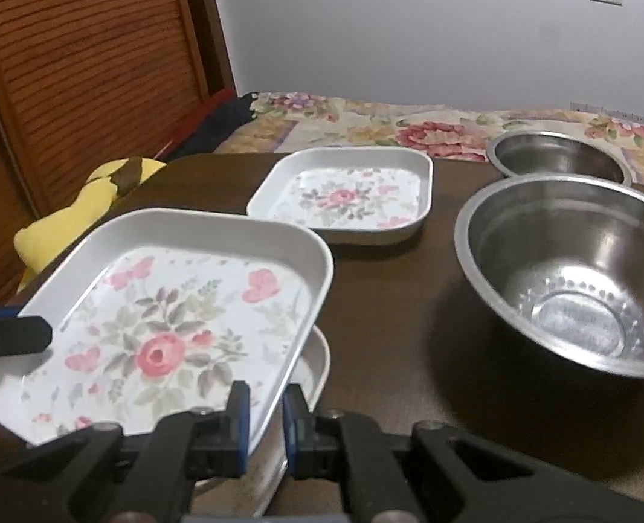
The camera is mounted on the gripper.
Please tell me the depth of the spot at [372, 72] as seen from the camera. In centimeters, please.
Somewhere near 213.0 cm.
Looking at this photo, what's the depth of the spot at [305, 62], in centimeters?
That's 220.8 cm.
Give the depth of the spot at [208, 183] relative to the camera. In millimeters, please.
Approximately 470 mm.
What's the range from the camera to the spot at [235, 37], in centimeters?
It's roughly 222.7 cm from the lens.
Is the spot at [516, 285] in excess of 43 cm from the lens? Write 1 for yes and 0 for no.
0
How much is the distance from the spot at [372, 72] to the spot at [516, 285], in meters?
About 2.107 m, straight-line.
